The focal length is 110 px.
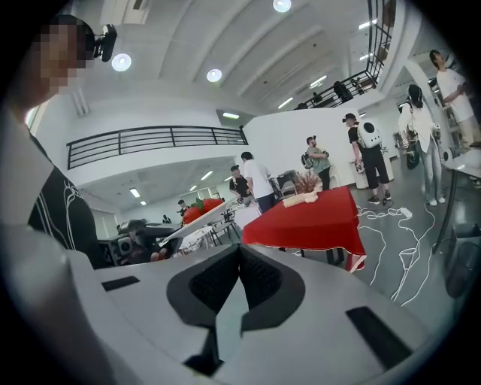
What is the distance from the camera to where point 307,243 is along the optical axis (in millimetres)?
484

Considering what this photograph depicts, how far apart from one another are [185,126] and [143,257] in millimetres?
4138

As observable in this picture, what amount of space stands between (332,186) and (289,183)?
128.7 centimetres

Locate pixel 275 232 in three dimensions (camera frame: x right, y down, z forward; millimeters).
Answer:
(206, 250, 636)

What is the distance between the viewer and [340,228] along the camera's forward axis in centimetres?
37.2

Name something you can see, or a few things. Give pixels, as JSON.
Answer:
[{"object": "plate", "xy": [197, 223]}]

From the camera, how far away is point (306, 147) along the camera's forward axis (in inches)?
120.44

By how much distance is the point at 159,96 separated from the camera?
8.787ft

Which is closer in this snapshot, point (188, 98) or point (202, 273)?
point (202, 273)

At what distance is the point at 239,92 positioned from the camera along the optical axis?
4.54 metres

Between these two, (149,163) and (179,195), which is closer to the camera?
(149,163)

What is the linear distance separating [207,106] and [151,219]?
5.28 m

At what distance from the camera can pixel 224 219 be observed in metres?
2.67

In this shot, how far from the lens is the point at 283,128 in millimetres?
3476

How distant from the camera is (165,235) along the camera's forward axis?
0.615 feet

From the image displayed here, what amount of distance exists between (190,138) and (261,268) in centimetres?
406.2

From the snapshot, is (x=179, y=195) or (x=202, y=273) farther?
(x=179, y=195)

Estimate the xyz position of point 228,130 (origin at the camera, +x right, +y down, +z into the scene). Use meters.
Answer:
(-0.528, -2.483, 4.412)
